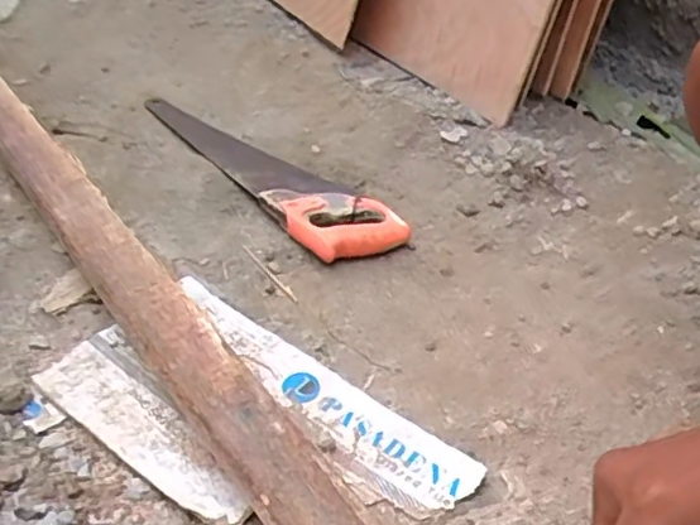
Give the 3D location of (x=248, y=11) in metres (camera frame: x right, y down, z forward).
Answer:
(-0.202, -0.499, 1.454)

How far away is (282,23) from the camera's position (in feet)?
4.54

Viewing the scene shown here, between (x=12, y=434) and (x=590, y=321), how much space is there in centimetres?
54.9

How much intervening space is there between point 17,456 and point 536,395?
44.0 centimetres

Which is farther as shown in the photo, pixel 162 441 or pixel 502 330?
pixel 502 330

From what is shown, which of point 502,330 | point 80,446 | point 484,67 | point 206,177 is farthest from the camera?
point 484,67

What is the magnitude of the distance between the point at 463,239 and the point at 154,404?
1.310 ft

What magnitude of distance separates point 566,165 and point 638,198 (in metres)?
0.10

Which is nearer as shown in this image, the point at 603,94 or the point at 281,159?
the point at 281,159

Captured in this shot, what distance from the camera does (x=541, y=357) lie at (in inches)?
27.35

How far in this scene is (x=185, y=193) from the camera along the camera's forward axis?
35.86 inches

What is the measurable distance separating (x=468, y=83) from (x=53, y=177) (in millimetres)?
608

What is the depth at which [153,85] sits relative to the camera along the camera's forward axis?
1192mm

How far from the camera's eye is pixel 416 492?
563 mm

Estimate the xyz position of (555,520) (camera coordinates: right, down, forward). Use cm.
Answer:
(15.5, 19.5, 55.2)

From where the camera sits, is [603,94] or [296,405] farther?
[603,94]

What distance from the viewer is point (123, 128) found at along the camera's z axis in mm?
1078

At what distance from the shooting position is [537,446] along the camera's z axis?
61.0cm

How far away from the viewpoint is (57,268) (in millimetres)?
802

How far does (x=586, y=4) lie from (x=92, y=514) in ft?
2.90

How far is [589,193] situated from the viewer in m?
0.93

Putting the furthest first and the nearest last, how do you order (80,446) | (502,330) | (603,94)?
(603,94), (502,330), (80,446)

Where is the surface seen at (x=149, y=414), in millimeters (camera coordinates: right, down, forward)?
(-169, 128, 616)
